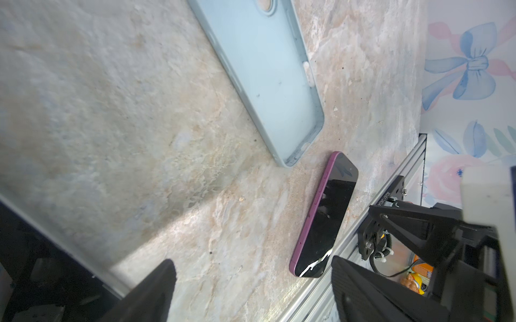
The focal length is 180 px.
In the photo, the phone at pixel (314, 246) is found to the right of the gripper.
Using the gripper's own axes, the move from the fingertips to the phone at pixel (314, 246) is 0.076 m to the right, 0.091 m down and 0.090 m forward.
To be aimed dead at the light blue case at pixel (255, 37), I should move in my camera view up.
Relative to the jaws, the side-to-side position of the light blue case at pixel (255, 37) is 0.004 m to the right.
